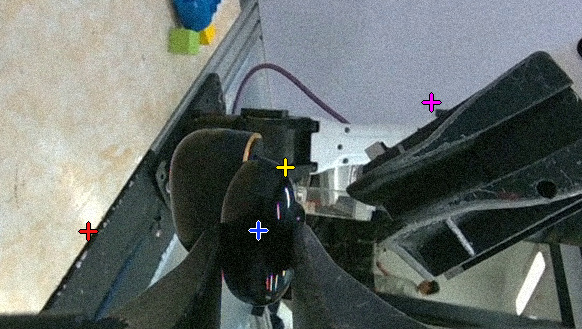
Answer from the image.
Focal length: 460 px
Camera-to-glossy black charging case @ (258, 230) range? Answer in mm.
The distance between the lens and the glossy black charging case @ (258, 230) is 130 mm.
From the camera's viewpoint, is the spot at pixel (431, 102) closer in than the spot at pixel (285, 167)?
Nope
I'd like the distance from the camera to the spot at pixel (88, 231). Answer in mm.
In camera coordinates, the spot at pixel (88, 231) has a depth of 395 mm.
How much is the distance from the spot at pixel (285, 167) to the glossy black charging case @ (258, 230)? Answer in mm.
A straight line from the spot at pixel (285, 167) to the glossy black charging case @ (258, 230) would be 383 mm long.
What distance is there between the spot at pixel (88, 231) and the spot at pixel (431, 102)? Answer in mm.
A string stretched from the spot at pixel (88, 231) to the spot at pixel (431, 102) would measure 633 mm.
